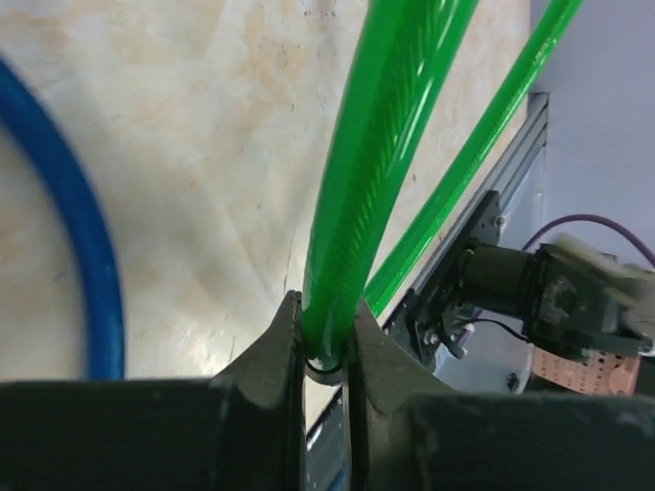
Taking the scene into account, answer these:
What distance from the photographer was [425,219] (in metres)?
0.20

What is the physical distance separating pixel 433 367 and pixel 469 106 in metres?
0.24

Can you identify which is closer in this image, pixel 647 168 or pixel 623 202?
pixel 647 168

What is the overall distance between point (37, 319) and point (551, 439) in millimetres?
154

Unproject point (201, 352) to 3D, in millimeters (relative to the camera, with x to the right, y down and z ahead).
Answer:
(-57, 48, 199)

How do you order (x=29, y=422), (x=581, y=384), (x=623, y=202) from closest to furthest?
1. (x=29, y=422)
2. (x=623, y=202)
3. (x=581, y=384)

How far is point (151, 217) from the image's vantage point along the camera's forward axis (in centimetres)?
16.6

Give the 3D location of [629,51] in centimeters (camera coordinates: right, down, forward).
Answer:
(34.4, -22.1, 49.7)

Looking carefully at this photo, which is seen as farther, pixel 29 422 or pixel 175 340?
pixel 175 340

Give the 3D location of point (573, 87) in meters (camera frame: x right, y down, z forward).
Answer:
(0.311, -0.200, 0.554)

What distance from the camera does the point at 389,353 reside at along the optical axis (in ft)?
0.30

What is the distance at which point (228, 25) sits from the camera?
0.576 feet

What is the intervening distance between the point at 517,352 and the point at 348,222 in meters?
0.76

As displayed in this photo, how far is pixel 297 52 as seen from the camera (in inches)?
8.20

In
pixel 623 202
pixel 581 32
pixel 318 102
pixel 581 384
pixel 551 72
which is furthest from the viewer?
pixel 581 384

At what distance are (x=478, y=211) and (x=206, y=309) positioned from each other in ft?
1.10

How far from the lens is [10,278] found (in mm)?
132

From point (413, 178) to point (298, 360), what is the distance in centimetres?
25.7

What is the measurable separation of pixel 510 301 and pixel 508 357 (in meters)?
0.35

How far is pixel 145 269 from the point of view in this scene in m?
0.17

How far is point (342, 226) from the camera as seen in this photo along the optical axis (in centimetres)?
8.1

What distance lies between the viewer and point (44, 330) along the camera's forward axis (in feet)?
0.47

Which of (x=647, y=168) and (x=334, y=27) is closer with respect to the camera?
(x=334, y=27)
